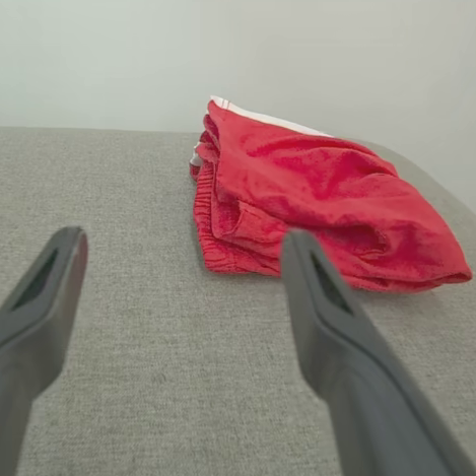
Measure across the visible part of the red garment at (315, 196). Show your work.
Real span ~ 13.4 cm
Opposite edges: (197, 183), (435, 211)
Span in the image = sqrt((435 - 197)**2 + (211 - 183)**2) = 240 px
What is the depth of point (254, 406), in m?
0.213
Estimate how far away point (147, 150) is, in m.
0.412
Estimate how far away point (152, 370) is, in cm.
22.1
